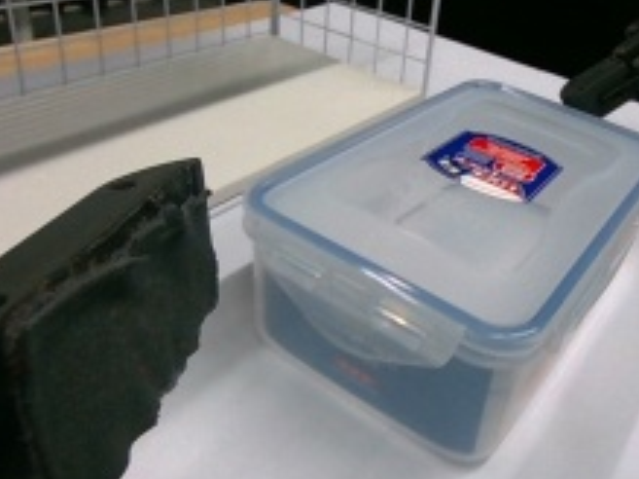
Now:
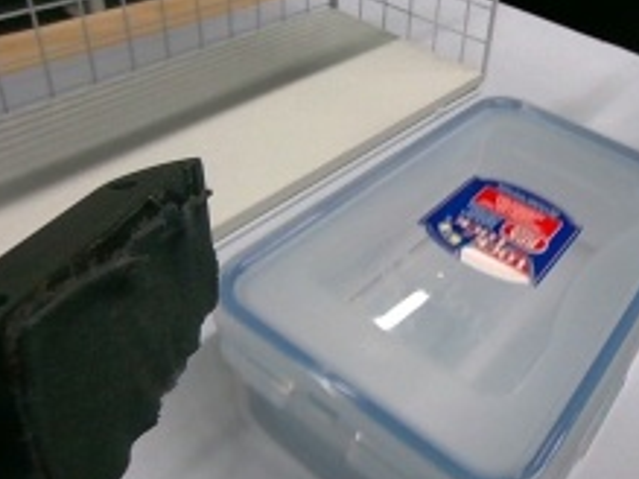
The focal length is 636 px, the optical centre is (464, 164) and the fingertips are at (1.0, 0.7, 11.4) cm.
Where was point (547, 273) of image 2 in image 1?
[536, 195]
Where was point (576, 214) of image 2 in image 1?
[556, 158]
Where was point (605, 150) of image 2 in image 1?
[576, 119]
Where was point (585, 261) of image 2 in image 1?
[567, 189]
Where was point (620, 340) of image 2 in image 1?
[603, 241]
